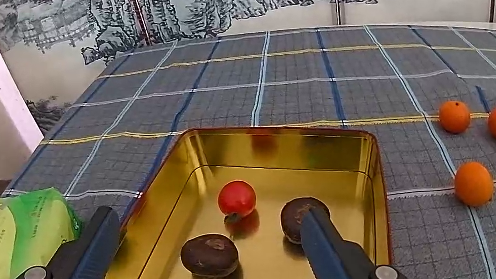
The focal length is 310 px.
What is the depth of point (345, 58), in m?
0.46
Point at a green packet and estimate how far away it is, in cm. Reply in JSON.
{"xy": [22, 230], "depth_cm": 21.5}
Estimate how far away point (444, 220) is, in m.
0.20
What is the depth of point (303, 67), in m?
0.46
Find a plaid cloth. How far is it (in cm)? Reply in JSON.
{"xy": [255, 73], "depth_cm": 48.0}
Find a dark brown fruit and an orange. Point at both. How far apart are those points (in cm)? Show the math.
Dark brown fruit: at (207, 255), depth ~ 20.1 cm
Orange: at (454, 114), depth ~ 26.0 cm
Gap across the image ~ 28.5 cm
Depth gap = 26.0 - 20.1 = 5.9 cm
Total distance = sqrt(gap across the image**2 + depth gap**2) = sqrt(28.5**2 + 5.9**2) = 29.1 cm
